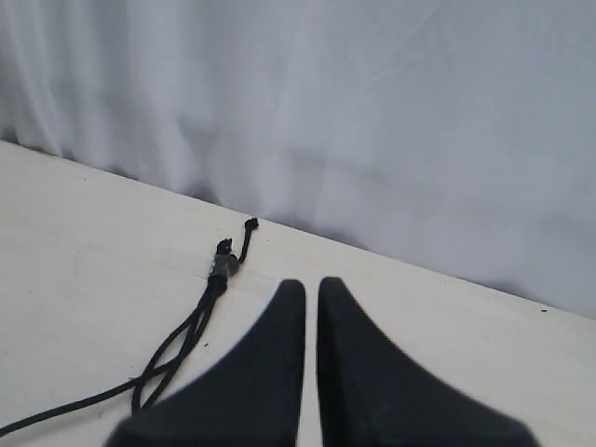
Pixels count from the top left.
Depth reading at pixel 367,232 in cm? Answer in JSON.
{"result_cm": 61.8}

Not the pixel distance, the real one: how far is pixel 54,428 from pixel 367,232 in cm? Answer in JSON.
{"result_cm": 40.6}

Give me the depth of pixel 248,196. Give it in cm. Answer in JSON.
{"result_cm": 64.9}

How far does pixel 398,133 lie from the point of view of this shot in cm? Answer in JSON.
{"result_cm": 52.4}

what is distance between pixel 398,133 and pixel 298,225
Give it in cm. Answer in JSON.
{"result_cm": 20.4}

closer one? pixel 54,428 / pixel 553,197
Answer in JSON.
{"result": "pixel 54,428"}

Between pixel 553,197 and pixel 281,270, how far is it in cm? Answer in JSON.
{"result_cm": 32.1}

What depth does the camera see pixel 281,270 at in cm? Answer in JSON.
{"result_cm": 57.6}

